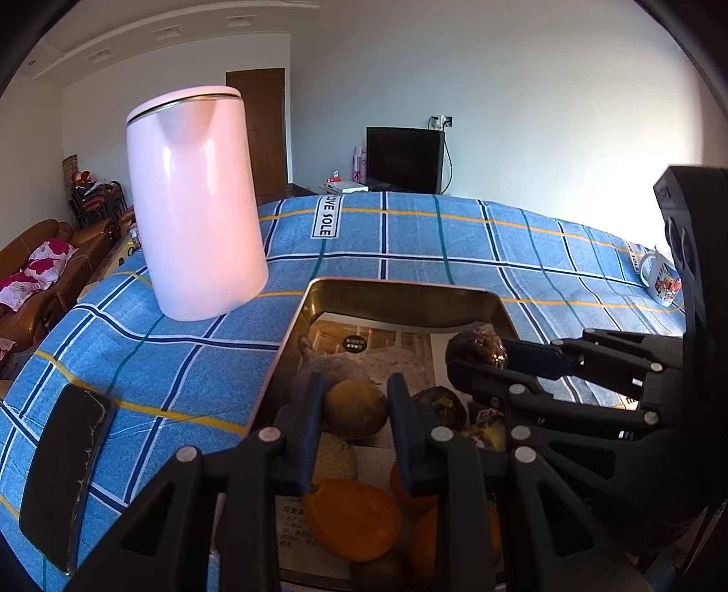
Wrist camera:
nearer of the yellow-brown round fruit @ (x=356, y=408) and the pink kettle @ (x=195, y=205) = yellow-brown round fruit
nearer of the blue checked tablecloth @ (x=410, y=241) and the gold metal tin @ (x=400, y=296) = gold metal tin
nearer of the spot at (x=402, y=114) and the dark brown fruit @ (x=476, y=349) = dark brown fruit @ (x=476, y=349)
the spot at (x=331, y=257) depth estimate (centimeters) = 33.6
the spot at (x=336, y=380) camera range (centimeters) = 13.3
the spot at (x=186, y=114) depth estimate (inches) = 5.6
